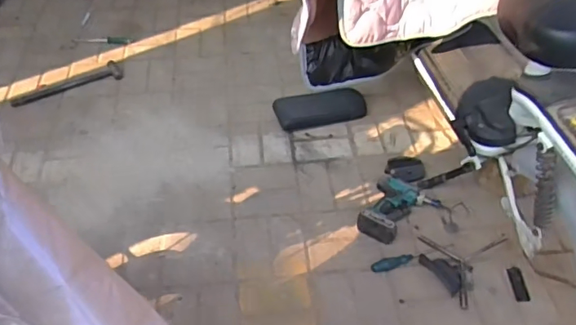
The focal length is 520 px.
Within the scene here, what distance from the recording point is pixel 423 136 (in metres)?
1.627

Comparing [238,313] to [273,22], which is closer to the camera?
[238,313]

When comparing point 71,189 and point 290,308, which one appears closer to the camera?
point 290,308

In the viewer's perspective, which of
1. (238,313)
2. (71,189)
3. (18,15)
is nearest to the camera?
(238,313)

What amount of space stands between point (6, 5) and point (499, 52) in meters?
1.915

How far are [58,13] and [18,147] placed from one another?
2.579 ft

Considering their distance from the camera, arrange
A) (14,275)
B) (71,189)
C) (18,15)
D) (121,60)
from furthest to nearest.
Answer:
(18,15), (121,60), (71,189), (14,275)

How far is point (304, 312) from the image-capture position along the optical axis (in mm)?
1257

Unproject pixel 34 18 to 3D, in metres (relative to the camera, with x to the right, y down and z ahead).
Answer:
(-1.045, -0.594, 2.136)

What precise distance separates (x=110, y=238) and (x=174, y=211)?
7.22 inches

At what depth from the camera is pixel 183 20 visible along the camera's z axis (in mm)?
2112

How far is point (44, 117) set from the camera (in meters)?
1.720

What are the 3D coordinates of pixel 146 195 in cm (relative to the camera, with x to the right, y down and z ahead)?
(-41.0, 9.6, 150.1)

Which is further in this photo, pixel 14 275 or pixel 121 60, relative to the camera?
pixel 121 60

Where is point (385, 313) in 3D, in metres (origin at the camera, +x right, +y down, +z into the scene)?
(0.233, 0.359, 1.236)

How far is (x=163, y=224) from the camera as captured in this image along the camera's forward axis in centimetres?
143.2

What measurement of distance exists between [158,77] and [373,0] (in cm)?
91.9

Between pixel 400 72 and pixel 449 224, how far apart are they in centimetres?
59.8

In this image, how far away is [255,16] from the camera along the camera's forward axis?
212.2 centimetres

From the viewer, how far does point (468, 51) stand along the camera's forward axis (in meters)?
1.476

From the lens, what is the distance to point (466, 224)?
1389 millimetres

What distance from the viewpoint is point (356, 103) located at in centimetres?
172.3

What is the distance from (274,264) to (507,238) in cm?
59.5
